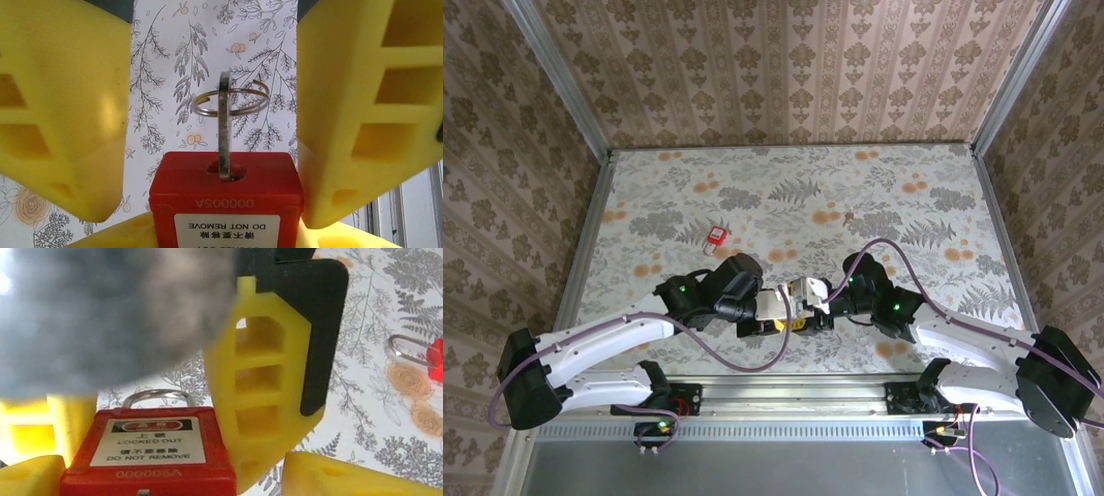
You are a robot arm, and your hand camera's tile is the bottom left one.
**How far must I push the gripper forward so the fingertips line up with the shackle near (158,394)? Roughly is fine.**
Roughly 7 inches.

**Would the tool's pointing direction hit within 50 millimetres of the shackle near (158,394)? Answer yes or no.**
no

